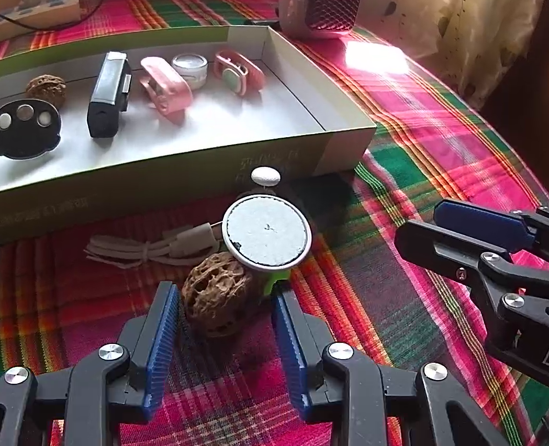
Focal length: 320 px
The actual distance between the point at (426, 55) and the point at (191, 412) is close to 31.3 inches.
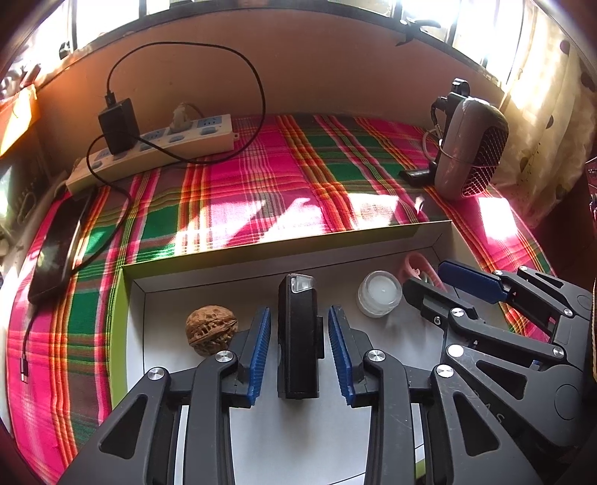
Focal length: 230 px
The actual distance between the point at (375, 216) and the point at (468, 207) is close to 6.1 inches.
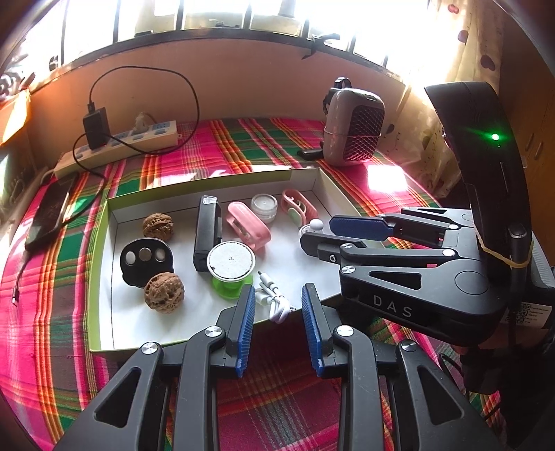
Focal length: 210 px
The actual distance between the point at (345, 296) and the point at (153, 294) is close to 4.7 inches.
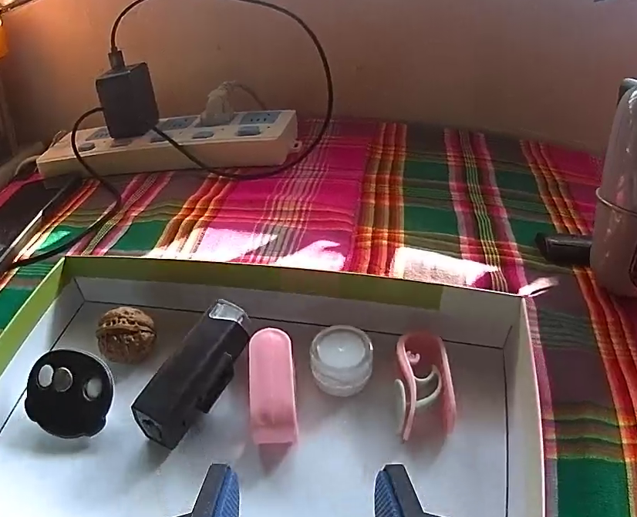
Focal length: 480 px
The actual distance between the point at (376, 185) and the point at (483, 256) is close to 4.3 inches.
